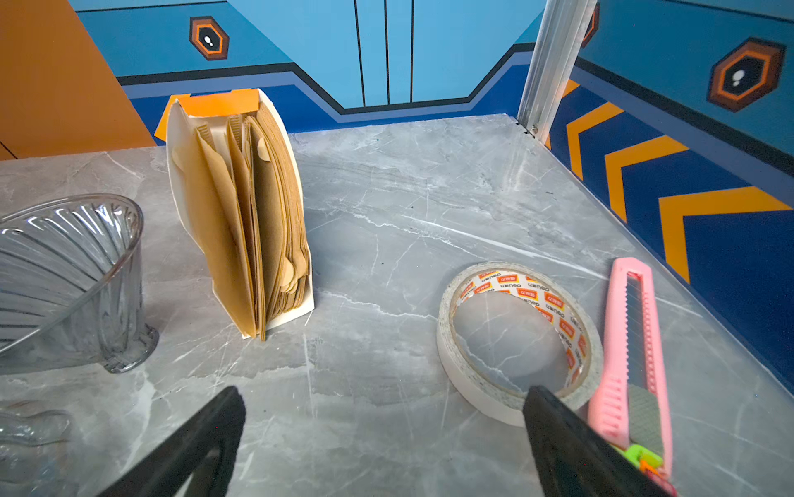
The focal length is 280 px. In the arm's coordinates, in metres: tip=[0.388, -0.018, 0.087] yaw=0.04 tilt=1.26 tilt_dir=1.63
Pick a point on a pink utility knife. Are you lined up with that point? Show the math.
Pink utility knife: at (612, 344)
Going straight down, the gripper lands at: (391, 453)
Error right in the picture ≈ 0.137 m
Error up in the picture ≈ 0.047 m
Picture right, in the arm's axes = (cos(yaw), sin(yaw)) = (cos(0.04), sin(0.04)) = (0.999, 0.040)
Picture up, in the arm's axes = (-sin(yaw), cos(yaw)) = (-0.040, 0.999)
Move = error right * picture right + error up * picture up = 0.137 * (0.999, 0.040) + 0.047 * (-0.040, 0.999) = (0.135, 0.052) m
New position = tip + move = (0.388, -0.018) + (0.135, 0.052) = (0.523, 0.034) m
Distance to move = sqrt(0.135^2 + 0.052^2) = 0.145 m
Lined up (within 0.02 m)? 0.145 >= 0.02, so no
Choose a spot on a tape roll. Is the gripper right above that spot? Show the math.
Tape roll: at (477, 396)
Going straight down, the gripper lands at: (391, 453)
Error right in the picture ≈ 0.048 m
Error up in the picture ≈ 0.021 m
Picture right, in the arm's axes = (cos(yaw), sin(yaw)) = (cos(0.04), sin(0.04)) = (0.999, 0.040)
Picture up, in the arm's axes = (-sin(yaw), cos(yaw)) = (-0.040, 0.999)
Move = error right * picture right + error up * picture up = 0.048 * (0.999, 0.040) + 0.021 * (-0.040, 0.999) = (0.047, 0.023) m
New position = tip + move = (0.388, -0.018) + (0.047, 0.023) = (0.435, 0.005) m
Distance to move = sqrt(0.047^2 + 0.023^2) = 0.052 m
Lined up (within 0.02 m)? 0.052 >= 0.02, so no
